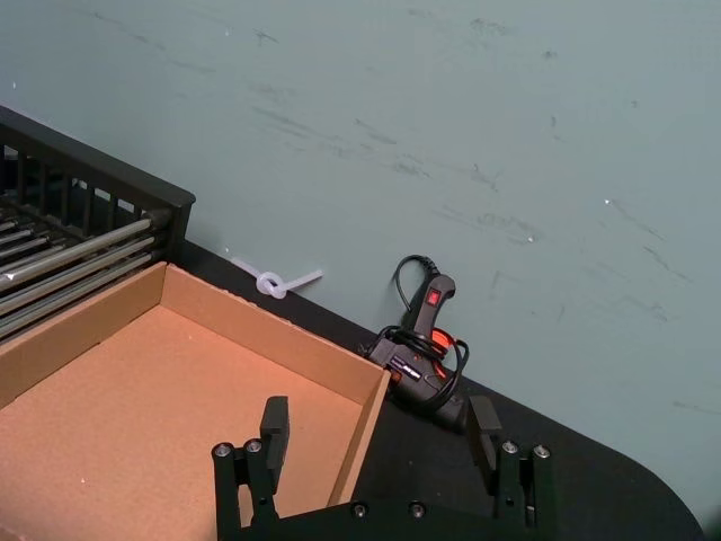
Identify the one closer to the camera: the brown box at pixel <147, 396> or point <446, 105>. brown box at pixel <147, 396>
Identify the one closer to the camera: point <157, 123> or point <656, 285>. point <656, 285>
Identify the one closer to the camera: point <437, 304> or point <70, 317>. point <70, 317>
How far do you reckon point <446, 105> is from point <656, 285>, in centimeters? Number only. 22.1
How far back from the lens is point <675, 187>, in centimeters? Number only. 32.4
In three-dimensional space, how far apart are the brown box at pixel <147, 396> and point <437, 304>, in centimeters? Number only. 22.8
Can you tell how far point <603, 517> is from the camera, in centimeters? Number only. 33.5
